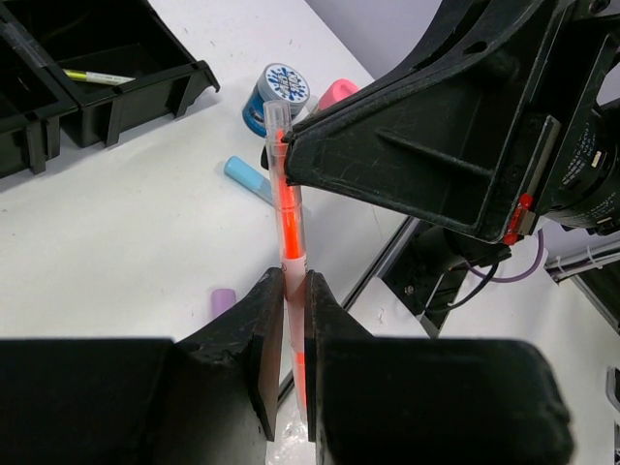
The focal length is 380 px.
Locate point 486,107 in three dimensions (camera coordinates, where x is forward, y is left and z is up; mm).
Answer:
(143, -67, 49)

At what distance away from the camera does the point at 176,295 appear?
358mm

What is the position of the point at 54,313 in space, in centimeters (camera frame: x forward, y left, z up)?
(30.2, 20.5, -6.2)

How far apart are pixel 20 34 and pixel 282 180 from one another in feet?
1.043

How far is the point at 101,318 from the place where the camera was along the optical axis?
12.50 inches

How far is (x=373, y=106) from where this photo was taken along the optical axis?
0.404 feet

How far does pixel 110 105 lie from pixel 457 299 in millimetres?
509

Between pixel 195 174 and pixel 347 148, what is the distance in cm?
33.2

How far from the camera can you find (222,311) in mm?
360

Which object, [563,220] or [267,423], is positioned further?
[563,220]

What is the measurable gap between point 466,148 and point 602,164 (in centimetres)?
8.2

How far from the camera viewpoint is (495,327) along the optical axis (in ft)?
1.933

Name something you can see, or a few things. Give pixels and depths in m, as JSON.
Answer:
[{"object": "light blue marker", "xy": [247, 180], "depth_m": 0.440}]

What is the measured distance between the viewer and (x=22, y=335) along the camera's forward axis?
0.938ft

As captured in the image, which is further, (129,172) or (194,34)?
(194,34)

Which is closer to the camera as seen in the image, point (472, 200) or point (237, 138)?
point (472, 200)

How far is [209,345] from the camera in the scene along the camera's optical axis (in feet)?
0.245

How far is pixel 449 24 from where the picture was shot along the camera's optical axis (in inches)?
6.03
